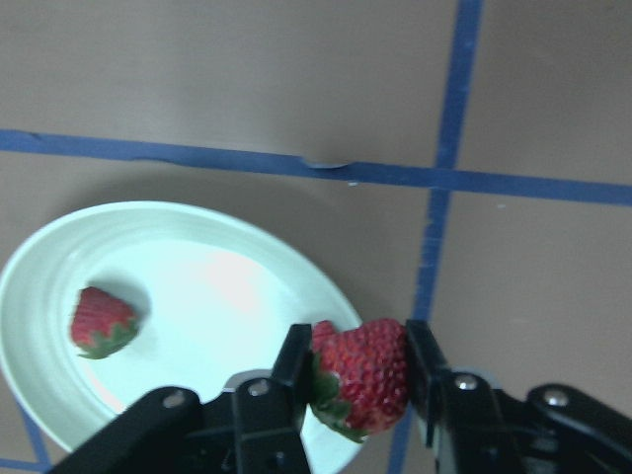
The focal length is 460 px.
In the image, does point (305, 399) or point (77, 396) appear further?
point (77, 396)

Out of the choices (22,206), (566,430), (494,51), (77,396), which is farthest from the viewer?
(77,396)

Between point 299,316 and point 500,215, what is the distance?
0.110 meters

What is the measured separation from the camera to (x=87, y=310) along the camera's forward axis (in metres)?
0.235

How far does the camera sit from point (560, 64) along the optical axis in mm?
189

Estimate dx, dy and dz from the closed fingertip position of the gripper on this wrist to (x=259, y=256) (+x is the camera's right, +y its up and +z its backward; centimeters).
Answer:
(-4.2, 2.9, -5.7)

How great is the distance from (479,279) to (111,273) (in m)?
0.188

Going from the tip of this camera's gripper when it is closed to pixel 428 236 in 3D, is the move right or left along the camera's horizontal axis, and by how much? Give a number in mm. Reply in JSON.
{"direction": "right", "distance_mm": 40}

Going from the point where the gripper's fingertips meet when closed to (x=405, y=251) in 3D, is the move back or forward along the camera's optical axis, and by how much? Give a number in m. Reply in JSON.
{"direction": "forward", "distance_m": 0.071}

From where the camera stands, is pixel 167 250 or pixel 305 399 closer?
pixel 305 399

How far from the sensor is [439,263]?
0.761ft

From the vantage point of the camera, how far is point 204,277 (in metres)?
0.234

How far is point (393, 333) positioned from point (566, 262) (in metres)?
0.134

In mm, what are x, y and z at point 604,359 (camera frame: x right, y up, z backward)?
(154, -68, -252)

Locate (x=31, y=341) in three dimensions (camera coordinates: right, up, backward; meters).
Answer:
(-0.160, -0.058, -0.252)

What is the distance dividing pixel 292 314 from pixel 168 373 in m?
0.087

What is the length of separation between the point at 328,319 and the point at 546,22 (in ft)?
0.525

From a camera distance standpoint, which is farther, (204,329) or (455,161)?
(204,329)

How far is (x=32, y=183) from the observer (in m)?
0.224

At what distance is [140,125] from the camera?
20.9 cm

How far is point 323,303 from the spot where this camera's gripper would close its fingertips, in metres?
0.071

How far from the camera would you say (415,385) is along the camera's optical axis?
0.438ft

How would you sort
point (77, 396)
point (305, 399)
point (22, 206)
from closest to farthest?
point (305, 399)
point (22, 206)
point (77, 396)

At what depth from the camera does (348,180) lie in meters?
0.216

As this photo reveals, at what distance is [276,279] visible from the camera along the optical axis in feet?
0.740

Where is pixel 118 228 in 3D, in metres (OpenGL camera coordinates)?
(-0.097, 0.003, -0.218)

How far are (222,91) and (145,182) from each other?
0.193ft
